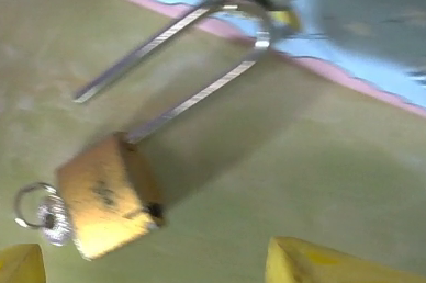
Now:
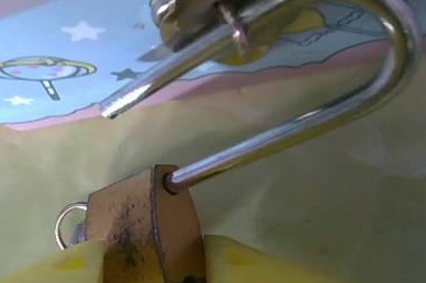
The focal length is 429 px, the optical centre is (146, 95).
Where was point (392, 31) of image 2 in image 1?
moved
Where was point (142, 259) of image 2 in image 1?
moved
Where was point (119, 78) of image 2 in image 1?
moved
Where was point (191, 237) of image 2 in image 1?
on the gripper
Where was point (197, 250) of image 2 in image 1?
on the gripper
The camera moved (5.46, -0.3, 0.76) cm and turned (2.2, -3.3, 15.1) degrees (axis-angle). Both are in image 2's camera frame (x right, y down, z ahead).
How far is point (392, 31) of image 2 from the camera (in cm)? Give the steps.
In image 1: it moved, so can't triangulate
Depth ~ 6.5 cm
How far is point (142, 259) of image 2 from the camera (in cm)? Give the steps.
In image 1: it moved, so can't triangulate
Depth ~ 8.2 cm
